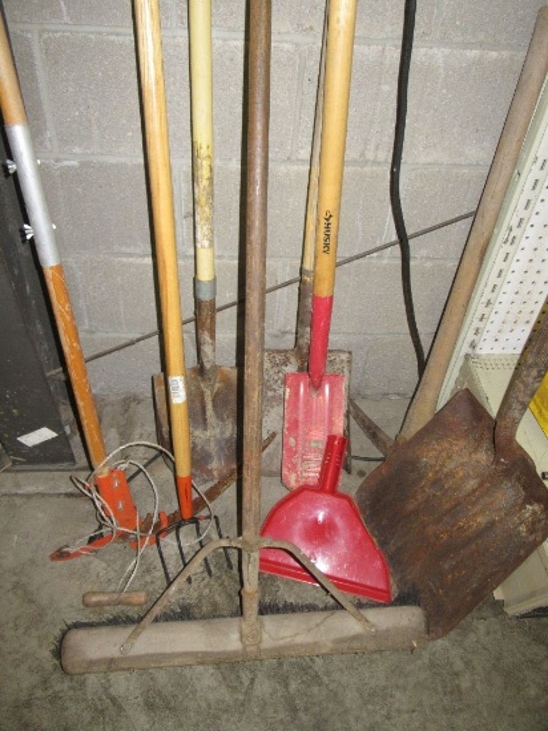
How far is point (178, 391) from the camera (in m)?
1.163
